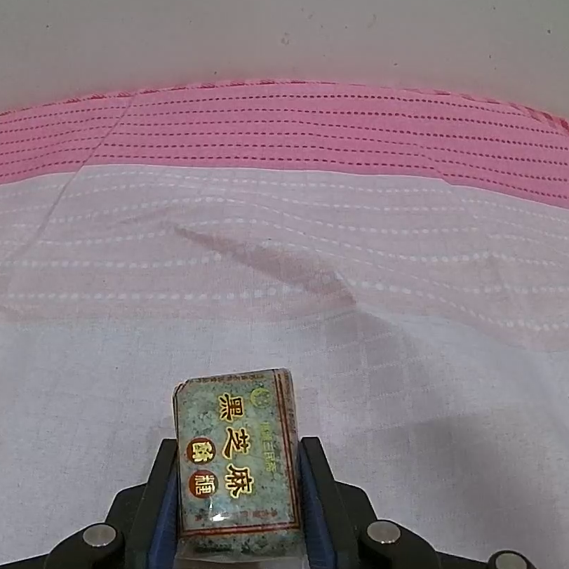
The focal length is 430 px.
- Find the true width of the grey-green sesame cake packet seen at (238, 463).
- About 0.028 m across.
- How far is the grey-green sesame cake packet seen at (238, 463) from where the picture was taken?
- Estimated at 0.103 m.
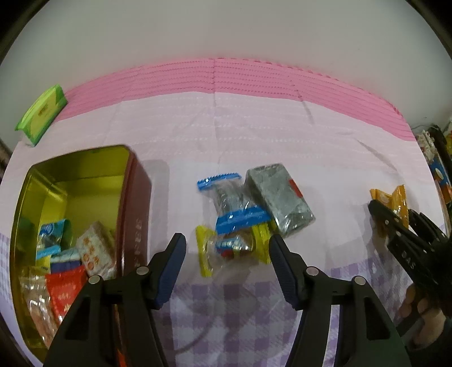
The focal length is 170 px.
- How far is the gold-lined toffee tin seen at (136, 203) from where the picture was taken?
- Estimated at 0.119 m.
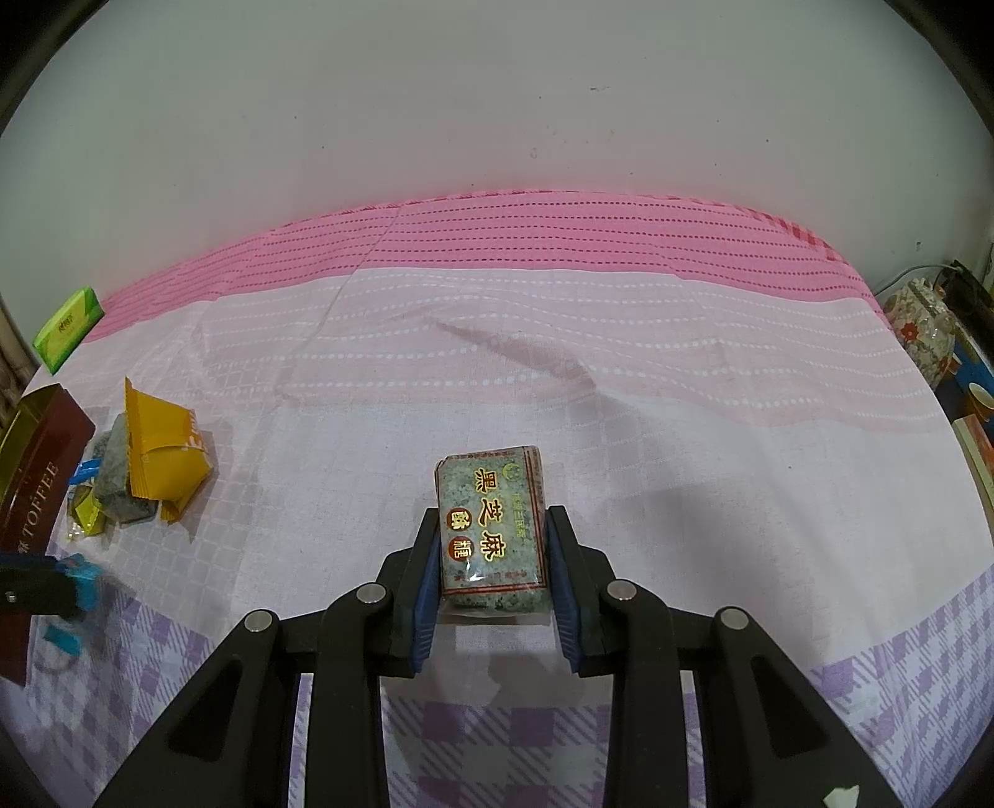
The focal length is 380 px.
- How far is the speckled green sesame cake seen at (491, 527) from where the picture was taken?
- Estimated at 0.103 m.
